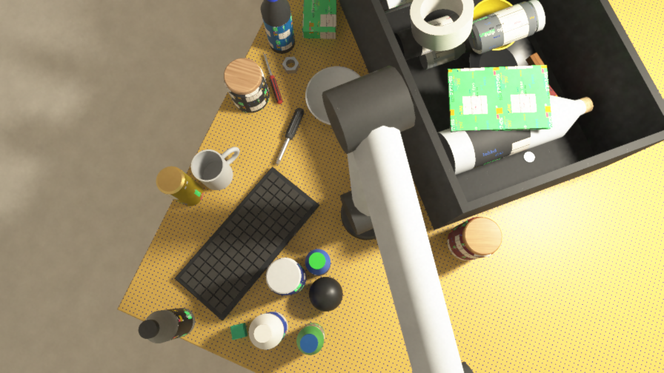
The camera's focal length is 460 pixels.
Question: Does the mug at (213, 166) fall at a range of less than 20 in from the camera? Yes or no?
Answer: no

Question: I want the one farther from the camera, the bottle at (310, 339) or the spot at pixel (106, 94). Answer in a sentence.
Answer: The spot at pixel (106, 94) is further.

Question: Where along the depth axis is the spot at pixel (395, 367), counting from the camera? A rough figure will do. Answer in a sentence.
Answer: Its depth is about 36 in.

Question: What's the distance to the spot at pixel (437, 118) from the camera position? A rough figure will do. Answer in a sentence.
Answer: It's 40 in away.

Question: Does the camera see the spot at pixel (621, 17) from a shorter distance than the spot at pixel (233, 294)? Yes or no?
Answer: no

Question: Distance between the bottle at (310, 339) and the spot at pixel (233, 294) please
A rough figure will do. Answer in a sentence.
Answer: I get 9 in.

